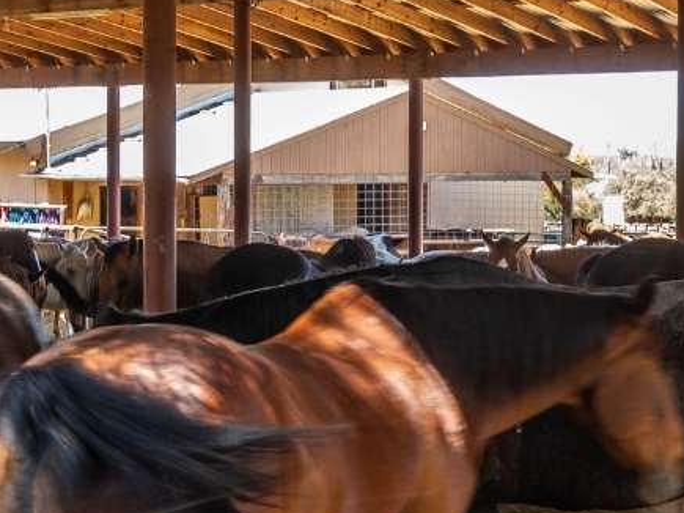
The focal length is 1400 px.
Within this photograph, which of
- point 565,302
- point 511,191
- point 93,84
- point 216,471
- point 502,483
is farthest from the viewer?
point 511,191

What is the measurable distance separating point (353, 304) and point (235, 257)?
23.0 feet

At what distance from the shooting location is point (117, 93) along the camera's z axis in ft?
69.3

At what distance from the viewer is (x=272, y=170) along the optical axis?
109 feet

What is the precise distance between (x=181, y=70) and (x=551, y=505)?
1501 centimetres

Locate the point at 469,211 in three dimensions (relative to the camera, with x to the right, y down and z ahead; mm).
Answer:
(3320, -1168, 36563)

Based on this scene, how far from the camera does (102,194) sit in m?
37.5

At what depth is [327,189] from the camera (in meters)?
34.6

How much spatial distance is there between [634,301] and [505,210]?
32291 mm

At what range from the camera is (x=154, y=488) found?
2.99 m

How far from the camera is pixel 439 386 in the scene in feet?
13.3

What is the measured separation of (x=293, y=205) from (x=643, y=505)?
1150 inches

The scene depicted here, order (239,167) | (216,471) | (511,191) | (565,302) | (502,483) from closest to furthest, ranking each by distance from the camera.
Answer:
(216,471)
(565,302)
(502,483)
(239,167)
(511,191)

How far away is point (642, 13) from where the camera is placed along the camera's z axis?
15.3 metres

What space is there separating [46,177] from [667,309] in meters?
31.9

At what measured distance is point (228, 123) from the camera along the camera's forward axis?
1479 inches

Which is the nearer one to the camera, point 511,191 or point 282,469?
point 282,469

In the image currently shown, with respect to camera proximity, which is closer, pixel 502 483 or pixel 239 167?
pixel 502 483

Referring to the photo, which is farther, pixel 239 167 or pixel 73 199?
pixel 73 199

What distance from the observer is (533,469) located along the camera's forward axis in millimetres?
5566

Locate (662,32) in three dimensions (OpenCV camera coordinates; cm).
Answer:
(360, -252, 1569)

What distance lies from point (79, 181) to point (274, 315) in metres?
33.4

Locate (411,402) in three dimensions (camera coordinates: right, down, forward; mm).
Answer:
(192, 403, 3882)
